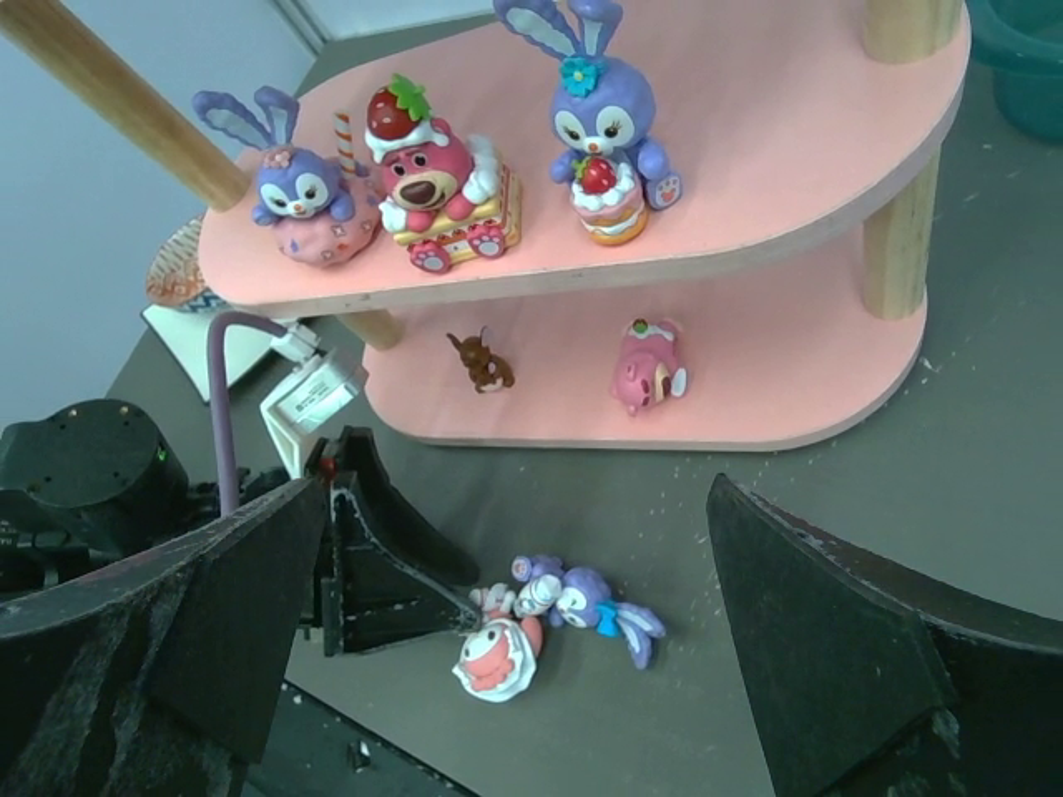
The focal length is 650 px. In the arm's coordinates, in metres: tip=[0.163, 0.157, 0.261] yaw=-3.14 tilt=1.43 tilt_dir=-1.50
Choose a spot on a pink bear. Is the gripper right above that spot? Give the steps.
Pink bear: pixel (435, 175)
Spot straight below the gripper: (717, 665)
Gap right in the picture ≈ -0.041 m
Gap up in the picture ≈ 0.140 m
Picture right, in the arm's axes = (cos(yaw), sin(yaw)) = (cos(-3.14), sin(-3.14)) = (-1.000, -0.002)
Picture up, in the arm's axes = (-sin(yaw), cos(yaw)) = (0.002, -1.000)
Move = gap right * picture right + gap up * picture up = -0.041 * (-1.000, -0.002) + 0.140 * (0.002, -1.000) = (0.041, -0.140) m
Target = tip + move = (0.163, 0.157) + (0.041, -0.140) = (0.204, 0.017) m
Distance to move = sqrt(0.041^2 + (-0.140)^2) = 0.146 m
Lined up (within 0.02 m)? 0.146 >= 0.02, so no
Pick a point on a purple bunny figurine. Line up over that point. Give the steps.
Purple bunny figurine: pixel (582, 598)
Spot straight below the gripper: (717, 665)
Gap right in the picture ≈ -0.063 m
Gap up in the picture ≈ 0.034 m
Picture right, in the arm's axes = (cos(yaw), sin(yaw)) = (cos(-3.14), sin(-3.14)) = (-1.000, -0.002)
Picture up, in the arm's axes = (-sin(yaw), cos(yaw)) = (0.002, -1.000)
Move = gap right * picture right + gap up * picture up = -0.063 * (-1.000, -0.002) + 0.034 * (0.002, -1.000) = (0.063, -0.034) m
Target = tip + move = (0.163, 0.157) + (0.063, -0.034) = (0.226, 0.123) m
Distance to move = sqrt(0.063^2 + (-0.034)^2) = 0.072 m
Already lined up (within 0.02 m)? 0.072 >= 0.02, so no
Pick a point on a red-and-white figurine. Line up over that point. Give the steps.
Red-and-white figurine: pixel (494, 655)
Spot straight below the gripper: (717, 665)
Gap right in the picture ≈ -0.115 m
Gap up in the picture ≈ 0.007 m
Picture right, in the arm's axes = (cos(yaw), sin(yaw)) = (cos(-3.14), sin(-3.14)) = (-1.000, -0.002)
Picture up, in the arm's axes = (-sin(yaw), cos(yaw)) = (0.002, -1.000)
Move = gap right * picture right + gap up * picture up = -0.115 * (-1.000, -0.002) + 0.007 * (0.002, -1.000) = (0.115, -0.007) m
Target = tip + move = (0.163, 0.157) + (0.115, -0.007) = (0.278, 0.150) m
Distance to move = sqrt(0.115^2 + (-0.007)^2) = 0.115 m
Already lined up (within 0.02 m)? 0.115 >= 0.02, so no
